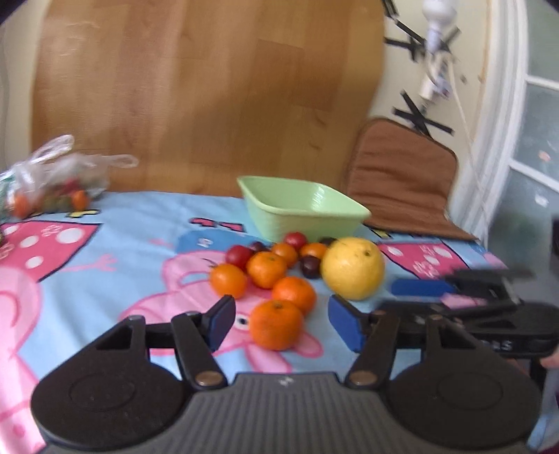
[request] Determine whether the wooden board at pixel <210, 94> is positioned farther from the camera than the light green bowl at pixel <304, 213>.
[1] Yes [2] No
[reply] [1]
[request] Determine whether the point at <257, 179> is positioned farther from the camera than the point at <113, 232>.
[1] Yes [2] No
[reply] [1]
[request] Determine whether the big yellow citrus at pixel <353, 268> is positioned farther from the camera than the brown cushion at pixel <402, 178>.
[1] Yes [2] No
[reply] [2]
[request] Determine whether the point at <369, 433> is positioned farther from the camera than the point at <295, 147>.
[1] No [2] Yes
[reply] [1]
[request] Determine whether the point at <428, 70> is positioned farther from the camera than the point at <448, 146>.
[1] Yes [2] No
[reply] [2]
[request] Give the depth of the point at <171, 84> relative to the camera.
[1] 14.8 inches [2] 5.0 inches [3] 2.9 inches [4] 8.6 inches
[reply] [1]
